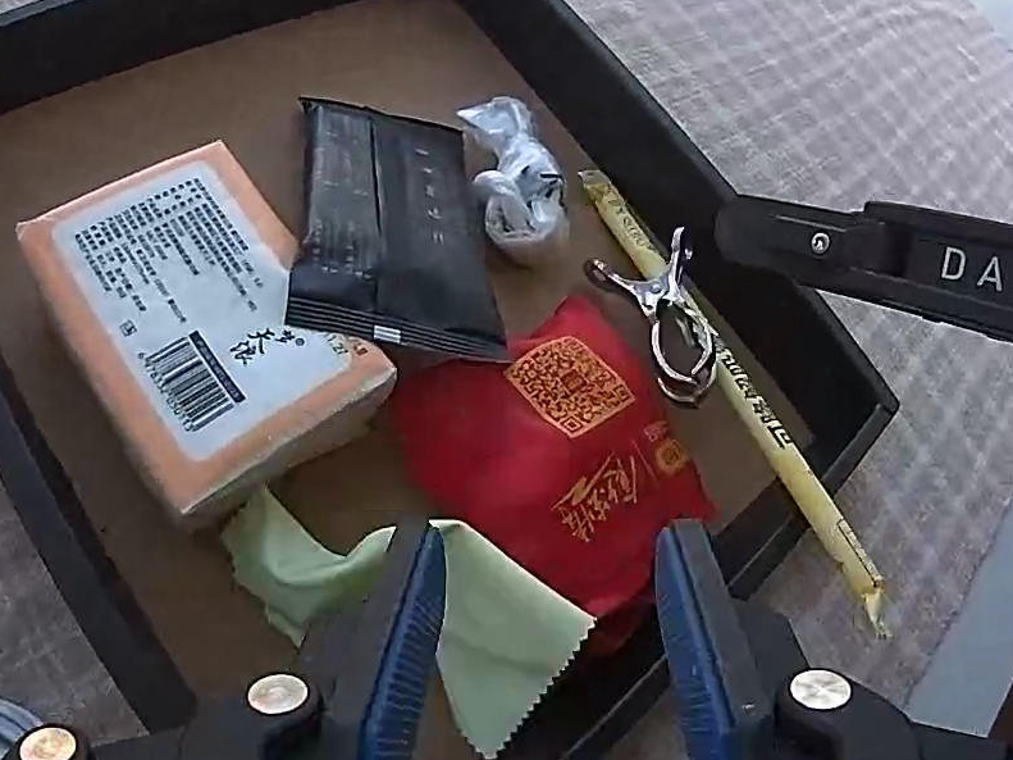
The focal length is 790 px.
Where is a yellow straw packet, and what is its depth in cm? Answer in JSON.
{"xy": [758, 415], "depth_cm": 32.4}
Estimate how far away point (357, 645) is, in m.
0.09
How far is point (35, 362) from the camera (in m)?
0.24
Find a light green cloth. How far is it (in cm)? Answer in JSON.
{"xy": [465, 618], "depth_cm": 23.9}
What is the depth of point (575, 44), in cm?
37.9
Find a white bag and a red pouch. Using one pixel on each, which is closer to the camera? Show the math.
White bag: at (518, 183), depth ≈ 33.8 cm
Red pouch: at (569, 441), depth ≈ 26.4 cm
Comparison: 26.4 < 33.8
Closer to the camera: red pouch
